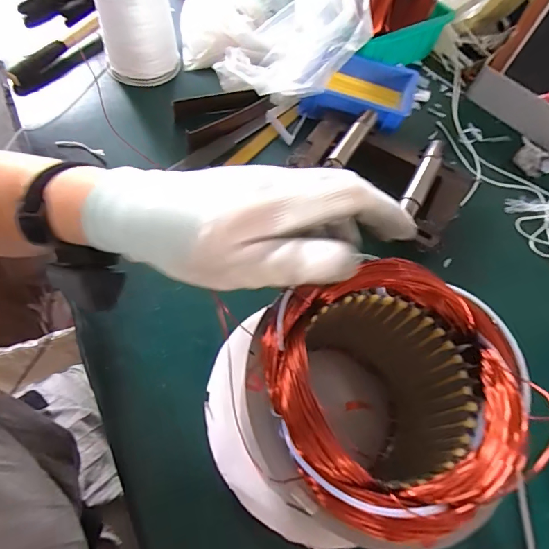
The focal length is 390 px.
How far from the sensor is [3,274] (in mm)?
892

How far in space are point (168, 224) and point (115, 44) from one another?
0.438 meters

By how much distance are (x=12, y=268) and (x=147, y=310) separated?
2.304ft

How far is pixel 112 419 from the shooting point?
0.359 meters

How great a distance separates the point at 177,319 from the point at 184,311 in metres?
0.011

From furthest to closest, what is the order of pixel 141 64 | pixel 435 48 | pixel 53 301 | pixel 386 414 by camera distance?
pixel 53 301, pixel 435 48, pixel 141 64, pixel 386 414

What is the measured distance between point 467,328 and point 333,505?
12.6 cm

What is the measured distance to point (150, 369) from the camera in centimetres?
36.8

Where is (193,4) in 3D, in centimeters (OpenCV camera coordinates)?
(-13.1, -42.7, 56.2)

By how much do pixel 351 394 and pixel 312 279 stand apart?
0.207 m

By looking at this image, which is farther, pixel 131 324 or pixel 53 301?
pixel 53 301

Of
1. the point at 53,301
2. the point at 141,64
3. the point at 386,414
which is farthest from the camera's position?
the point at 53,301

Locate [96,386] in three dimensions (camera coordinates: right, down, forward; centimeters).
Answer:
(-16.9, 10.3, 36.3)

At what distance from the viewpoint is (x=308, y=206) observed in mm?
203

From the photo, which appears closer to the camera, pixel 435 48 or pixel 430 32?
pixel 430 32

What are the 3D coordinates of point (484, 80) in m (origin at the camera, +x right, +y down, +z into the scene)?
(0.303, -0.286, 0.558)

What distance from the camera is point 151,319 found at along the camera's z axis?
1.274 feet

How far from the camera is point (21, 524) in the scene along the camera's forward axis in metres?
0.255

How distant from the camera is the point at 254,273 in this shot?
20.2cm

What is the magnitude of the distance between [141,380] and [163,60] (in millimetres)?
427

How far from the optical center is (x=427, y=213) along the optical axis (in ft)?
1.472

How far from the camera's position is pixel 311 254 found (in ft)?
0.643

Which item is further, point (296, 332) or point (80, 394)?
point (80, 394)
